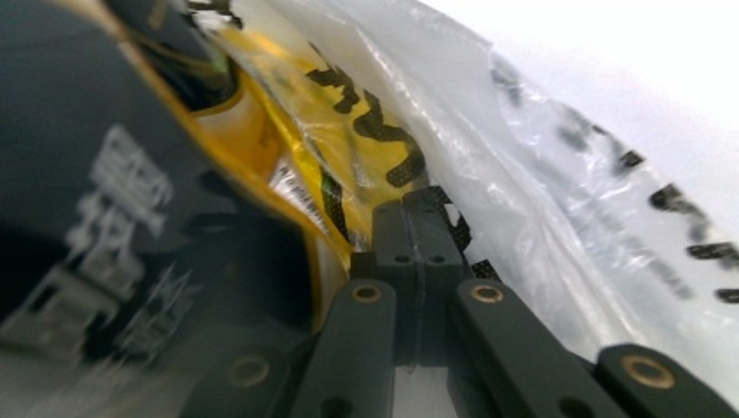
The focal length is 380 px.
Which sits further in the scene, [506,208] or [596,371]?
[506,208]

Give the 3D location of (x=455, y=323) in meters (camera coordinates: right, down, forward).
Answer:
(0.016, 0.021, 0.070)

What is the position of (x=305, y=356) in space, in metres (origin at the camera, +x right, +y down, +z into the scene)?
(-0.011, 0.025, 0.063)

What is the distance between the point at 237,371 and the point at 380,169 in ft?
0.260

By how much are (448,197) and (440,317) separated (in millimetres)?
46

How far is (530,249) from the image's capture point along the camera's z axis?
11.1cm

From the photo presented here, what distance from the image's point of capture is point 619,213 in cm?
12.0

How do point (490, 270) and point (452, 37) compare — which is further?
point (452, 37)

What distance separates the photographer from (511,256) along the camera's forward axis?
110mm

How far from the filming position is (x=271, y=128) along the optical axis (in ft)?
0.409

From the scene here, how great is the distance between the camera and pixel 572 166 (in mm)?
124

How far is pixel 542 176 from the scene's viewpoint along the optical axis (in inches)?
4.99

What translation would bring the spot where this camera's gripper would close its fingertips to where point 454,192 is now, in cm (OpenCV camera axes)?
(1.7, -1.1, 0.3)

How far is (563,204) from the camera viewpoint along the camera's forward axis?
0.410ft

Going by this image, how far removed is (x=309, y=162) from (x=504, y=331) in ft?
0.273

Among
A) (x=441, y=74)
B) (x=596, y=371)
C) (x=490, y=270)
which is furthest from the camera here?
(x=441, y=74)

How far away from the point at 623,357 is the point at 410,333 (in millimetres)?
38

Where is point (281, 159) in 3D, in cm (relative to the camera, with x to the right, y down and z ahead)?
(-2.9, -1.6, 12.4)

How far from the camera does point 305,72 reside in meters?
0.136

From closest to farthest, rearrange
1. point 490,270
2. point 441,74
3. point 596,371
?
1. point 596,371
2. point 490,270
3. point 441,74

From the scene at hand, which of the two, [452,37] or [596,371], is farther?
[452,37]

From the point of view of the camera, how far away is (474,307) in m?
0.067

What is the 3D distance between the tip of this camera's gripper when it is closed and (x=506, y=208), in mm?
33

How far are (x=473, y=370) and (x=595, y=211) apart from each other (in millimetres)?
84

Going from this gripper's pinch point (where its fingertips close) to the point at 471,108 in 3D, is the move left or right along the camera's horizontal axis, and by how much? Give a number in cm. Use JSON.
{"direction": "right", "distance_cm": 2.7}

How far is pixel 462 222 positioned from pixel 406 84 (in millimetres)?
48
